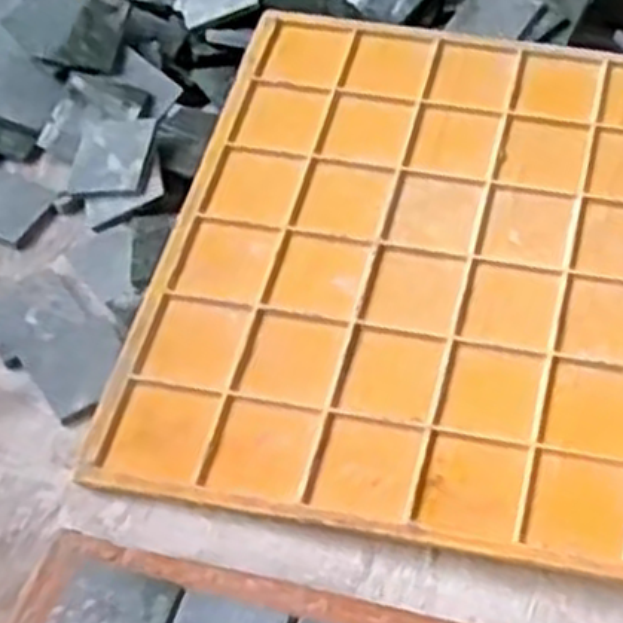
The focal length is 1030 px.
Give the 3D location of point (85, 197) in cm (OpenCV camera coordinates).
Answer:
(-12.7, -6.5, 62.7)

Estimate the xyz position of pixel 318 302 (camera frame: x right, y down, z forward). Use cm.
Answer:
(0.5, -0.4, 54.9)

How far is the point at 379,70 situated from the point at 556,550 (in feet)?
1.02

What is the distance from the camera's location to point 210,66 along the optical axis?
67.0 centimetres

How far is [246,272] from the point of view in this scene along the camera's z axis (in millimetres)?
566

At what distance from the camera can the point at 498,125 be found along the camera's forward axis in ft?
1.93

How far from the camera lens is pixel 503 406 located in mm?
502

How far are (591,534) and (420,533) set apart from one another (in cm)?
8.0

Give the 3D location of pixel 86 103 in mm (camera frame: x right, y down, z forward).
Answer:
(-129, -122, 646)

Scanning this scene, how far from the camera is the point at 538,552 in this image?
0.46 meters

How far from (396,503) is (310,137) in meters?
0.23

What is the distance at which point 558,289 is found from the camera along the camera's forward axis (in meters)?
0.53

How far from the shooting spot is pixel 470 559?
47.9 cm

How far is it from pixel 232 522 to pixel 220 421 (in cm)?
5.2

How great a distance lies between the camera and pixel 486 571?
0.47 meters

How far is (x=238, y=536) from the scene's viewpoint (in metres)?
0.50

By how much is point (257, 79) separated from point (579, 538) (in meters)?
0.33
